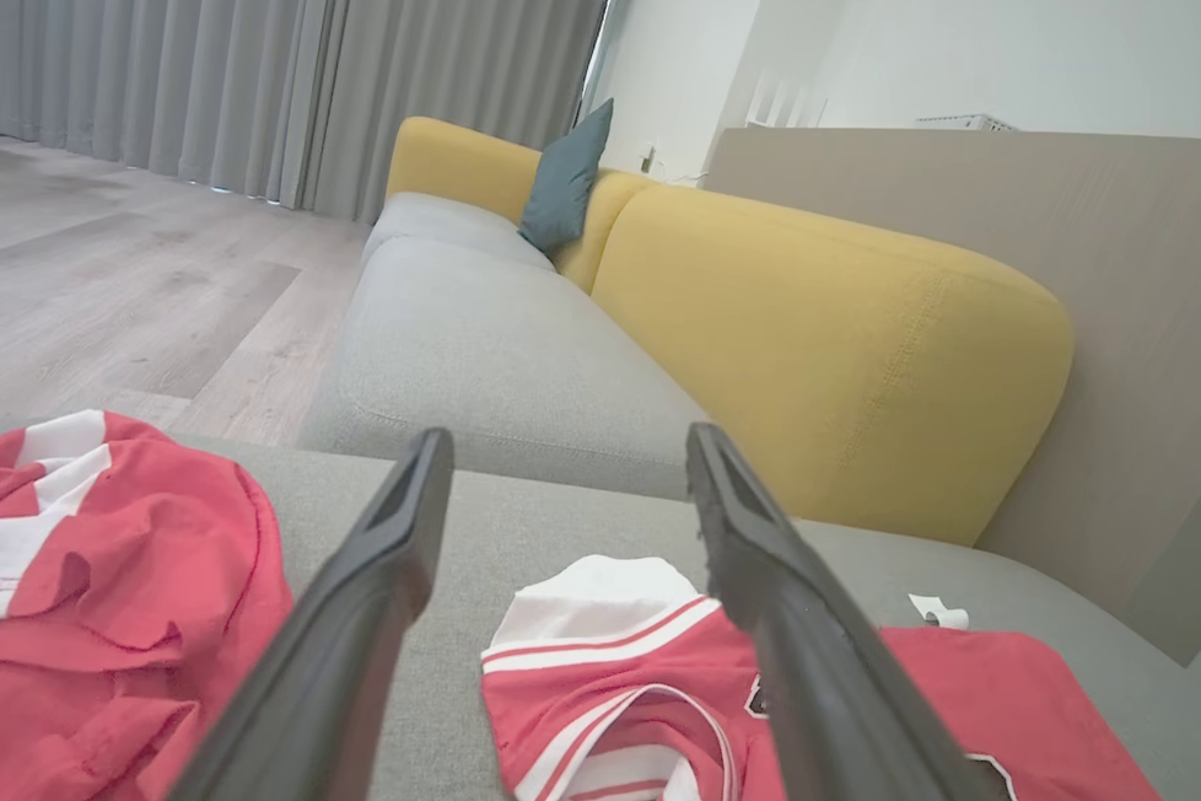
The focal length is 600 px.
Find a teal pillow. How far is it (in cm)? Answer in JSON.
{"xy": [567, 167], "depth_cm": 192.2}
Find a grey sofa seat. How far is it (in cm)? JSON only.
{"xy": [480, 351], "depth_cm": 79.9}
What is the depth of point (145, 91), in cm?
302.8
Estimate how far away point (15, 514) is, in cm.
26.0
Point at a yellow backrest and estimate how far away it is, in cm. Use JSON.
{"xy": [867, 349], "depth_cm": 71.5}
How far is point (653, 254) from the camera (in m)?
1.356
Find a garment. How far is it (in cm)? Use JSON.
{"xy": [87, 607], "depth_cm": 22.3}
